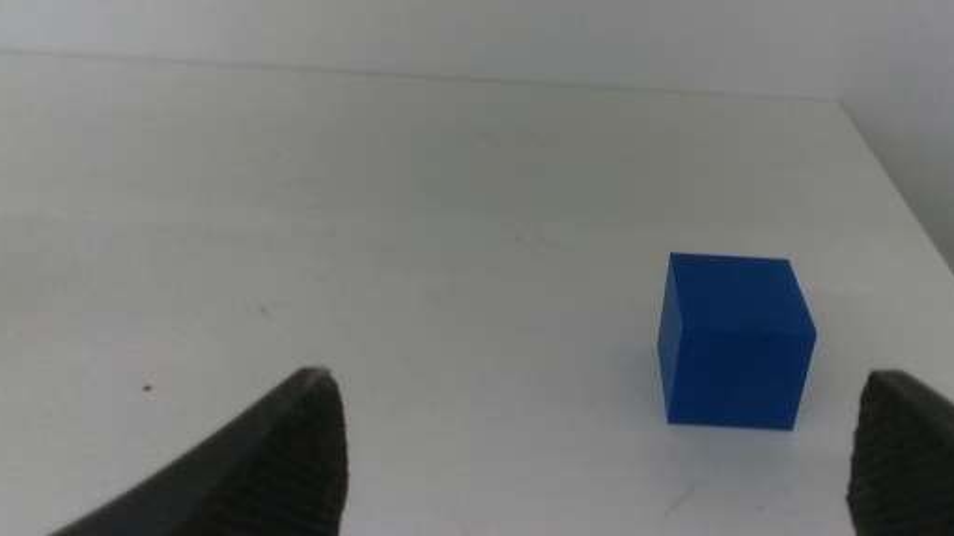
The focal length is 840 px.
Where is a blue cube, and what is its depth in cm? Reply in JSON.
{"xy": [729, 338], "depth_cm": 31.7}
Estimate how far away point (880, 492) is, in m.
0.110
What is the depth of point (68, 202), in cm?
45.5
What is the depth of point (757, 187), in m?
0.532
